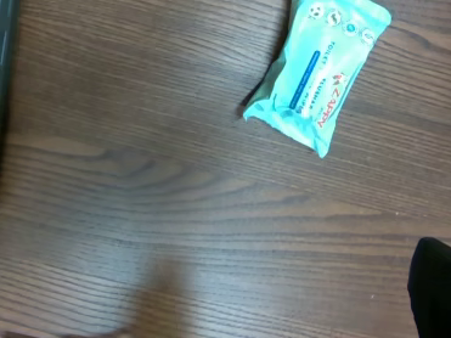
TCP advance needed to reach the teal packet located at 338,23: 9.2 inches
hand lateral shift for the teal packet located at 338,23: Right by 4.3 inches
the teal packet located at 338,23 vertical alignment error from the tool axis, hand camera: Up by 0.2 inches
